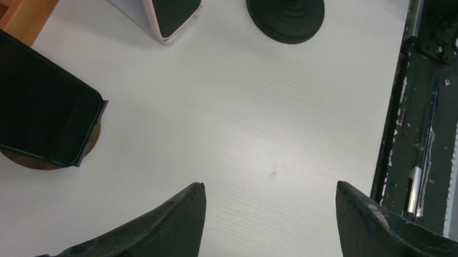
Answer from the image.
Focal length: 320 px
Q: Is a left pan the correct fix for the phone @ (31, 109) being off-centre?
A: yes
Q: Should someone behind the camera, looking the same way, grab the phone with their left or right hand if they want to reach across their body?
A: right
